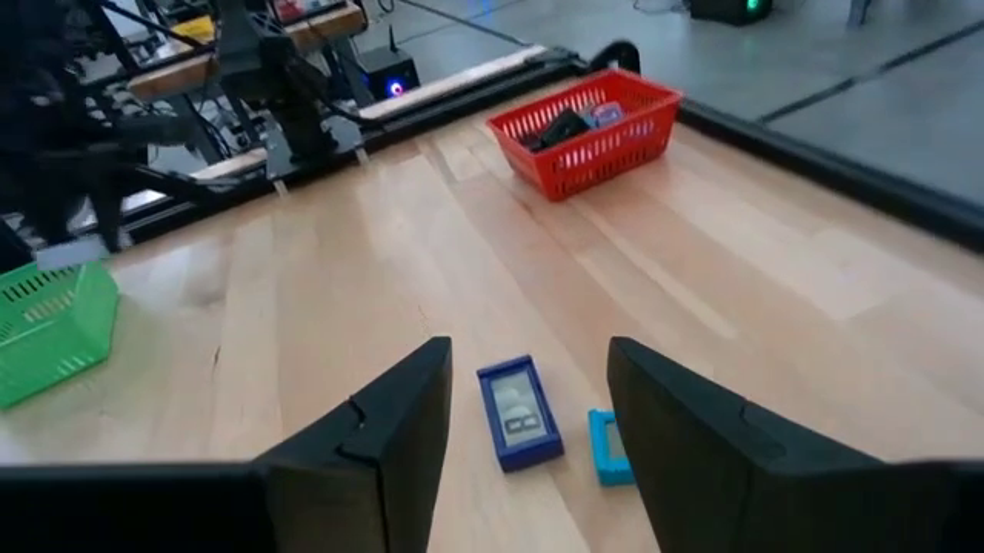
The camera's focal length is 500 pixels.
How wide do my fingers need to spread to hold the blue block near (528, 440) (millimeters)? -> 33 millimetres
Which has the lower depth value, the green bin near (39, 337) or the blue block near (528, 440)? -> the blue block
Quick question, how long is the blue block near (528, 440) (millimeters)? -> 63 millimetres
